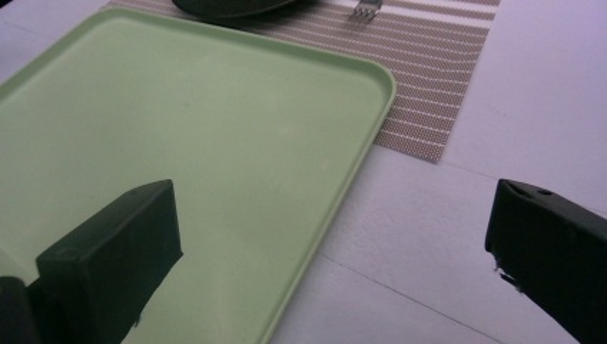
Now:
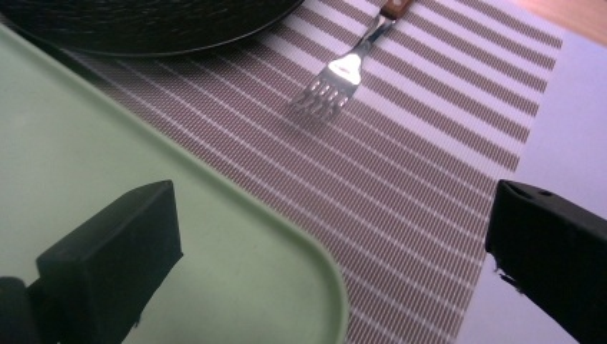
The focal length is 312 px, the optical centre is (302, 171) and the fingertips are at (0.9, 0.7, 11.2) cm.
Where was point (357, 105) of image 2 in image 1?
[383, 14]
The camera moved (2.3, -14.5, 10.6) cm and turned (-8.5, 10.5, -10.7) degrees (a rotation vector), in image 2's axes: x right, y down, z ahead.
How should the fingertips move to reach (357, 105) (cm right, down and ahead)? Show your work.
In image 1: (383, 14)
Lens distortion: small
Without the rotation = (383, 14) rotated by (8.5, -10.5, 10.7) degrees = (362, -27)
Parallax in y = -27 - 105 = -132 px
Pixels from centre = -27 - 171 = -198 px
Depth = (focal length * move down - pixels from centre * move ahead) / parallax = (312 * (-14.5) - (-198) * 10.6) / (-132) = (-4524 - (-2098.8)) / (-132) = -2425.2 / (-132) = 18.4 cm
Right of the camera = (x - centre x) * depth / focal length = (357 - 302) * 18.4 / 312 = 3.2 cm
Down from the camera = (y - centre y) * depth / focal length = (105 - 171) * 18.4 / 312 = -3.9 cm
From the fingertips = (right, down, depth) - fingertips = (3.2, -3.9, 18.4) - (0.9, 0.7, 11.2) = (2.3, -4.6, 7.2) cm
Between the fingers? no
